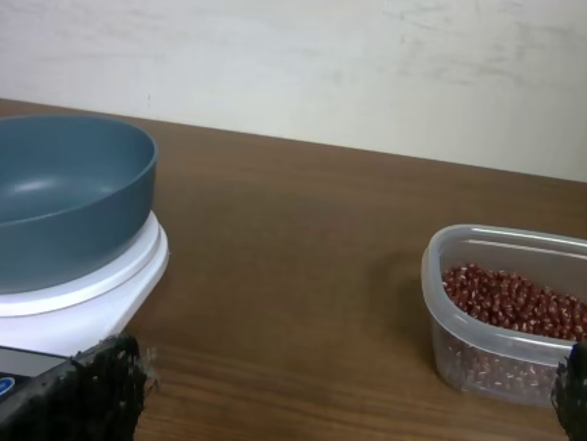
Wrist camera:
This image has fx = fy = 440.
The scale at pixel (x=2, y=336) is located 27.9 centimetres from the end effector's fingertips.
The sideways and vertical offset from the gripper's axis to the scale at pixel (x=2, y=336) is 21.7 centimetres left and 11.4 centimetres down.
